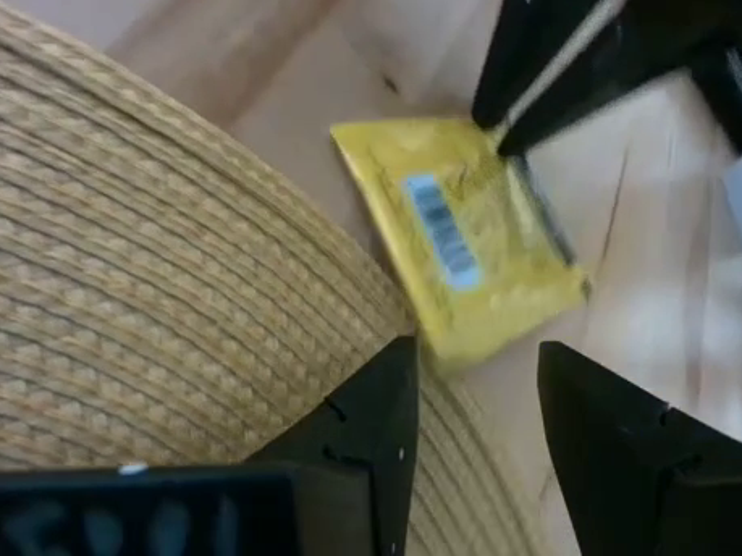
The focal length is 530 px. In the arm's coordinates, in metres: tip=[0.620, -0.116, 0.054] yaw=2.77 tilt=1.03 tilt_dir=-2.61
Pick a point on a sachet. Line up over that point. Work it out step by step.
Sachet: at (458, 240)
Spot straight below the gripper: (424, 374)
Error right in the picture ~ 0.009 m
Error up in the picture ~ 0.037 m
Picture right, in the arm's axes = (cos(yaw), sin(yaw)) = (cos(2.77), sin(2.77)) = (-0.932, 0.363)
Picture up, in the arm's axes = (-sin(yaw), cos(yaw)) = (-0.363, -0.932)
Move = error right * picture right + error up * picture up = 0.009 * (-0.932, 0.363) + 0.037 * (-0.363, -0.932) = (-0.022, -0.031) m
New position = tip + move = (0.620, -0.116) + (-0.022, -0.031) = (0.598, -0.147) m
Length of the move = sqrt((-0.022)**2 + (-0.031)**2) = 0.038 m
Already lined up (within 0.02 m)? 0.038 >= 0.02, so no
